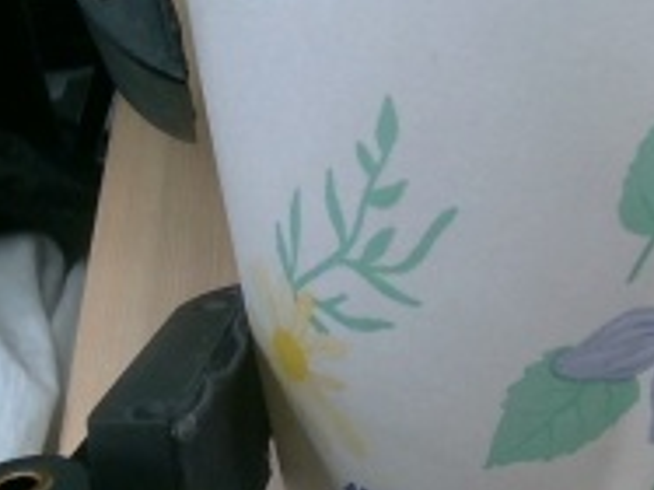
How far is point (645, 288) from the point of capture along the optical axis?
6.2 cm

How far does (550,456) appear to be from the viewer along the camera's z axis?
2.72 inches

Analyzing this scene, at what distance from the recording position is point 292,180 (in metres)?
0.065

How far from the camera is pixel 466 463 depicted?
0.071 metres

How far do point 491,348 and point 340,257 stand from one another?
0.015 metres

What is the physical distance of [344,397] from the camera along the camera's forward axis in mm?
73

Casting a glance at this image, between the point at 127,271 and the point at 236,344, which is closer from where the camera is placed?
the point at 236,344

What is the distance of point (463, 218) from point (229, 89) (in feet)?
0.076

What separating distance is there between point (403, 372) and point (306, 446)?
0.019 metres

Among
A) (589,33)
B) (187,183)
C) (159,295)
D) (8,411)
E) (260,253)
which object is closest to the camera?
(589,33)

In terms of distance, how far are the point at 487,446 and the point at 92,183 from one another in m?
0.298

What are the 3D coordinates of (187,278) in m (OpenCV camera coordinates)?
(-0.047, 0.012, 0.270)

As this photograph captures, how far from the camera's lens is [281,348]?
77mm

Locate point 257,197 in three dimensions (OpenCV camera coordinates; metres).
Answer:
(-0.006, -0.004, 0.070)

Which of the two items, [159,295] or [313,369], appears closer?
[313,369]

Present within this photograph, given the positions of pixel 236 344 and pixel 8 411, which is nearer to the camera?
pixel 236 344

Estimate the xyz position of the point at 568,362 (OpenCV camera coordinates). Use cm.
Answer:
(2.1, 1.0, 6.4)

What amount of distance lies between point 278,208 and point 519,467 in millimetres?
33

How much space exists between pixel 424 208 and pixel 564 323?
0.052 ft

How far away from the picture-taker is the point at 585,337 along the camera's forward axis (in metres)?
0.063

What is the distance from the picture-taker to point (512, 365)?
0.065 metres

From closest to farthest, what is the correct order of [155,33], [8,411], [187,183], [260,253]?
[260,253] < [155,33] < [8,411] < [187,183]

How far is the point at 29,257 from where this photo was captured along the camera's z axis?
32.4 centimetres
